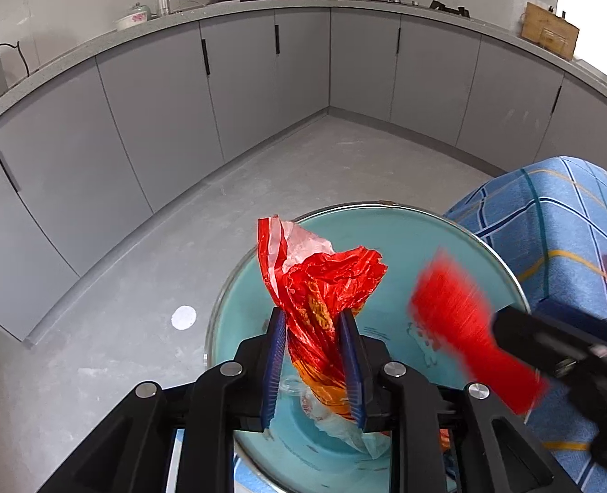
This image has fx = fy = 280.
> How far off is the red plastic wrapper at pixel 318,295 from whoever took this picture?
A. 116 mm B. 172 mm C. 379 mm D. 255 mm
A
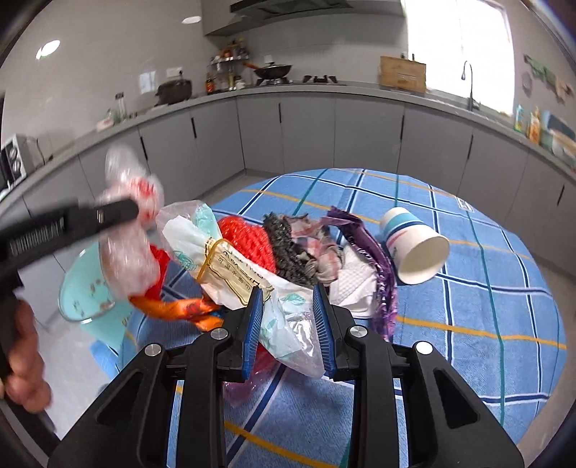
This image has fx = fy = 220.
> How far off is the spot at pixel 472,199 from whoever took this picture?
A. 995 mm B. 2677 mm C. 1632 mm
A
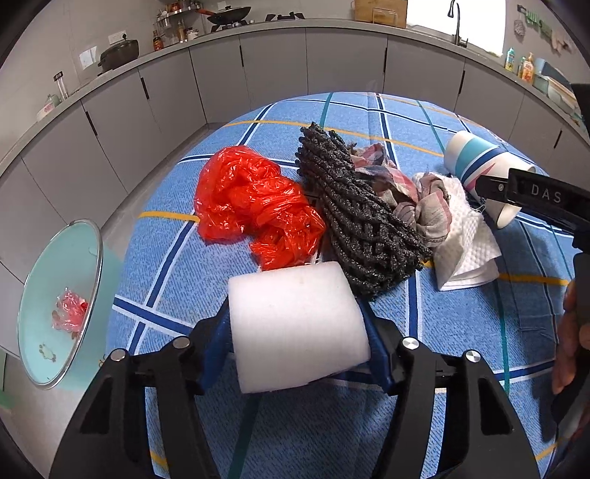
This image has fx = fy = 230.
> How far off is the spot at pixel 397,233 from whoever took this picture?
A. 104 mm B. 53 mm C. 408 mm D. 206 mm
A
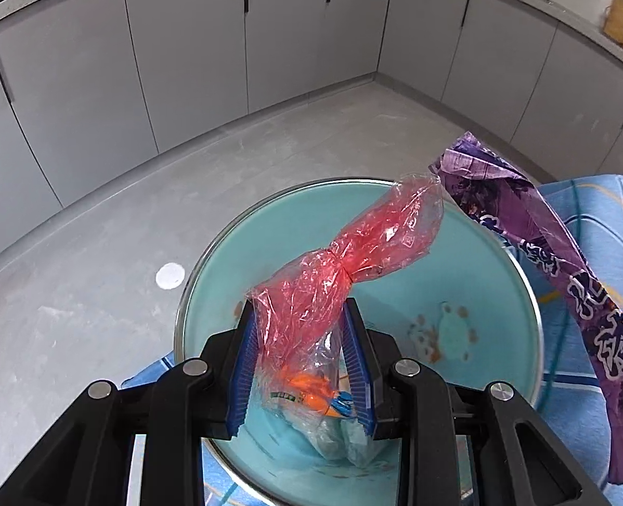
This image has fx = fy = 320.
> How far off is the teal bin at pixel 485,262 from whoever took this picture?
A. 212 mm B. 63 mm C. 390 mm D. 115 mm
A
